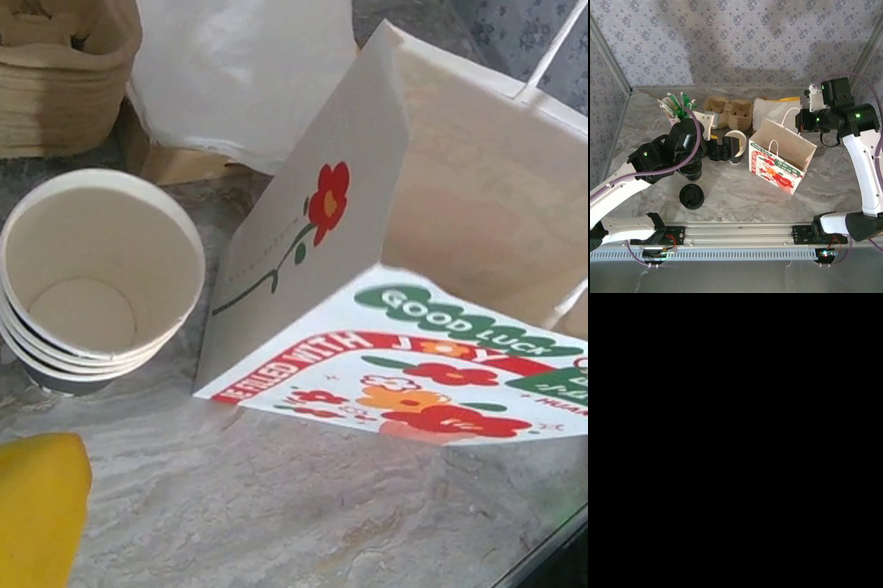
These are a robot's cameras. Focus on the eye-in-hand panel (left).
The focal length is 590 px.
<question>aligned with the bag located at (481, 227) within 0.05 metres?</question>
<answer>no</answer>
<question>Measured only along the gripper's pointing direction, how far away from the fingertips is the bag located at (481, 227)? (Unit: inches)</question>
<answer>9.9</answer>
